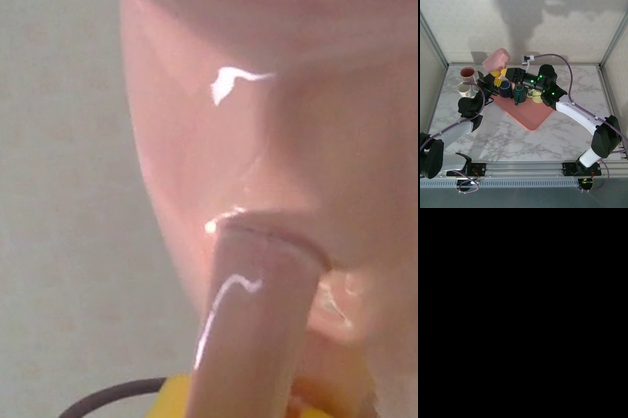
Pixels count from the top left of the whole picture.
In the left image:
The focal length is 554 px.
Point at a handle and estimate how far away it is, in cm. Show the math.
Pixel: (237, 380)
Endpoints: (190, 388), (285, 412)
Size in pixels = sqrt((285 - 190)**2 + (412 - 388)**2) = 98 px
Real size ~ 1.3 cm
Depth = focal length * real size / size in pixels = 554 * 1.3 / 98 = 7.3 cm
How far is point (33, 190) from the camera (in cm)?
57.4
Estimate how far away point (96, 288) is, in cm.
60.1
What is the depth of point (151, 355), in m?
0.622
